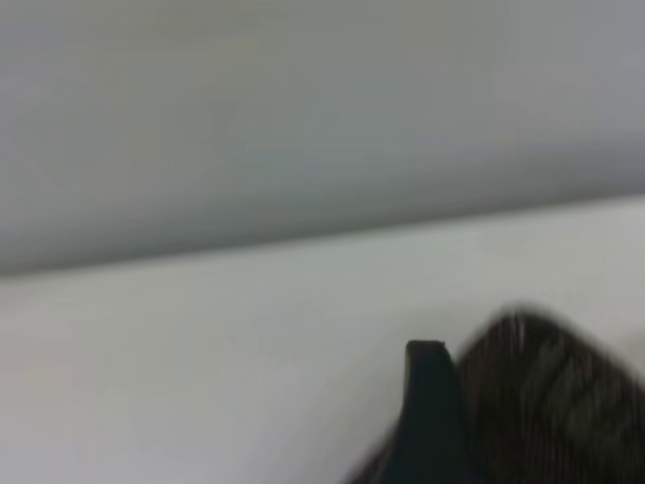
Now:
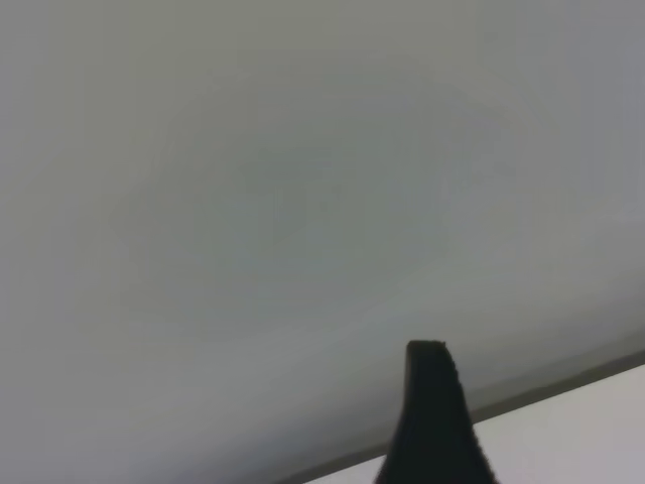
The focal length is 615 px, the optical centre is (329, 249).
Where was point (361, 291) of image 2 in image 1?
[235, 107]
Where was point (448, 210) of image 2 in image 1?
[322, 55]
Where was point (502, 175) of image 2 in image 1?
[370, 38]
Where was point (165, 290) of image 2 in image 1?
[64, 50]
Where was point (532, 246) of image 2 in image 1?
[379, 109]
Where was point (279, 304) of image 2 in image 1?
[163, 96]
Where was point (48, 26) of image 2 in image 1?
out of view
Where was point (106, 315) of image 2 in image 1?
[5, 57]
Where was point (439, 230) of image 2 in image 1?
[311, 71]
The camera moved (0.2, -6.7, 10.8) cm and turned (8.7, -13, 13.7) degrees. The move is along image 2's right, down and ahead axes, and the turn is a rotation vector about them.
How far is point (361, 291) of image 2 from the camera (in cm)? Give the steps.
In image 1: (235, 107)
Lens distortion: small
Without the rotation = (235, 107) rotated by (-8.7, 13, -13.7) degrees = (356, 212)
Shift in y = 212 - 291 = -79 px
Pixels from centre = 212 - 249 = -37 px
Depth = (focal length * move down - pixels from centre * move ahead) / shift = (615 * (-6.7) - (-37) * 10.8) / (-79) = (-4120.5 - (-399.6)) / (-79) = -3720.9 / (-79) = 47.1 cm
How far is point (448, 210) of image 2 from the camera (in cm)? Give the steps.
In image 1: (322, 55)
Lens distortion: small
Without the rotation = (322, 55) rotated by (-8.7, 13, -13.7) degrees = (426, 142)
Shift in y = 142 - 210 = -68 px
Pixels from centre = 142 - 249 = -107 px
Depth = (focal length * move down - pixels from centre * move ahead) / shift = (615 * (-6.7) - (-107) * 10.8) / (-68) = (-4120.5 - (-1155.6)) / (-68) = -2964.9 / (-68) = 43.6 cm
